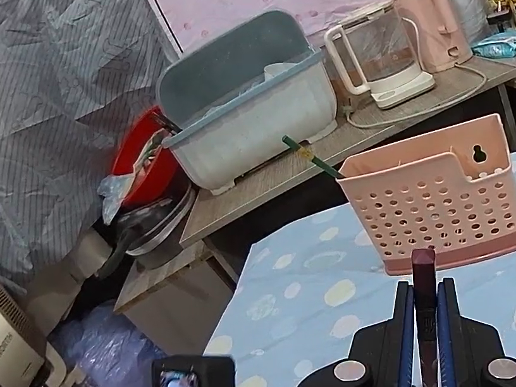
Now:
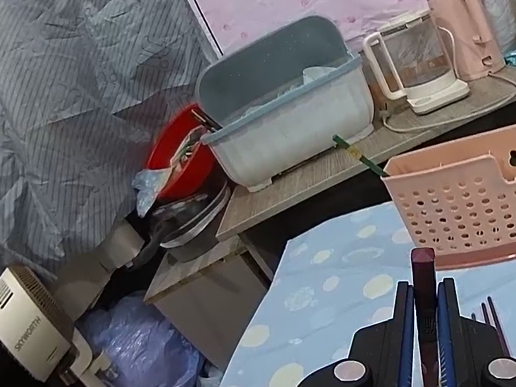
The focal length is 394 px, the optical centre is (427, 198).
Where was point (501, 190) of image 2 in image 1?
[464, 188]
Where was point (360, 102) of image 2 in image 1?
[322, 99]
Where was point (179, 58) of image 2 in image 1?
[140, 59]
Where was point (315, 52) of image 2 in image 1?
[276, 48]
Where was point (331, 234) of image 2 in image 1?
[293, 237]
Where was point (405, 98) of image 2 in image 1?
[369, 93]
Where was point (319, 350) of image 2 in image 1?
[279, 363]
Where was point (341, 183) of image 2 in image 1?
[302, 184]
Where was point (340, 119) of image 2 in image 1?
[301, 117]
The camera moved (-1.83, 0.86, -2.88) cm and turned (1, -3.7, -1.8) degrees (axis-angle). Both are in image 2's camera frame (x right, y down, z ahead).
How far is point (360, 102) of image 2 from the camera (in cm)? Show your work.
Same point in image 1: (322, 99)
Lens distortion: small
With the camera's turn undone = (322, 99) rotated by (-1, 3.7, 1.8) degrees = (352, 105)
Parallax in x = 352 - 360 = -8 px, too small to triangulate
Depth by eye ≈ 84.8 cm
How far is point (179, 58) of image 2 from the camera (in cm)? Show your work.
Same point in image 1: (140, 59)
Lens distortion: too large to triangulate
Depth by eye ≈ 89.3 cm
